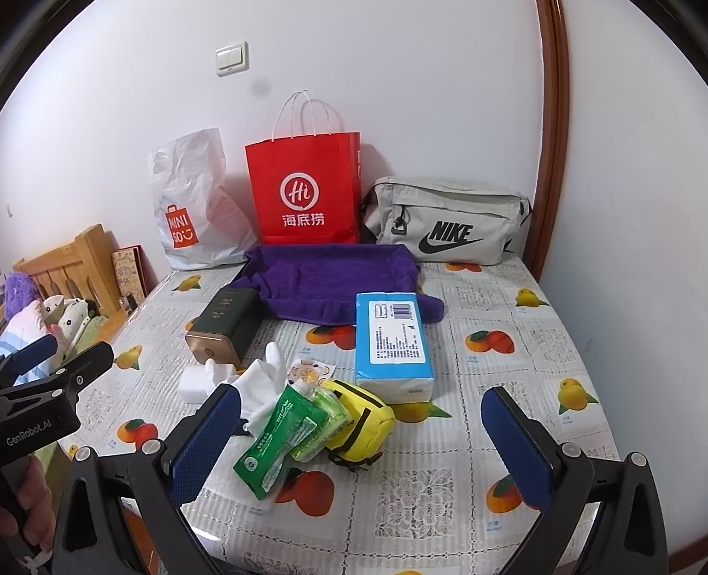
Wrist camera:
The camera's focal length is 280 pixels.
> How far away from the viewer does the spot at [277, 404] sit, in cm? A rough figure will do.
27
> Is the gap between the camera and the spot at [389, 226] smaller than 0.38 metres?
no
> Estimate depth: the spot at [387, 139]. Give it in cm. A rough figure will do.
61
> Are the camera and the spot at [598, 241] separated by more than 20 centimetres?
yes
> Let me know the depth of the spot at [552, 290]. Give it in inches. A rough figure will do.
25
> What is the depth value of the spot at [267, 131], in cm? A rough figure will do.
61
